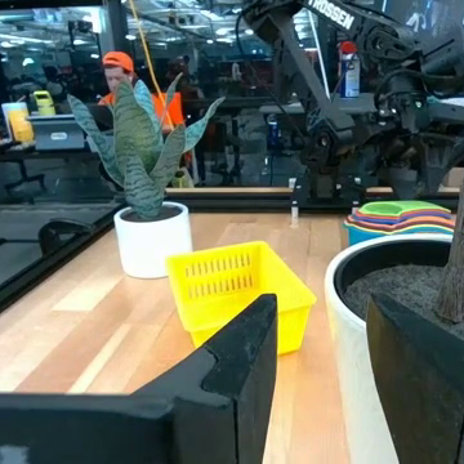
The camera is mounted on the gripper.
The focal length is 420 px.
**Question:** remaining fingertip advance to the yellow basket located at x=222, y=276, in centimetres? Leave out the unit.
**Answer:** 33.4

**Question:** The yellow basket: left or right of the hand?
**Answer:** left

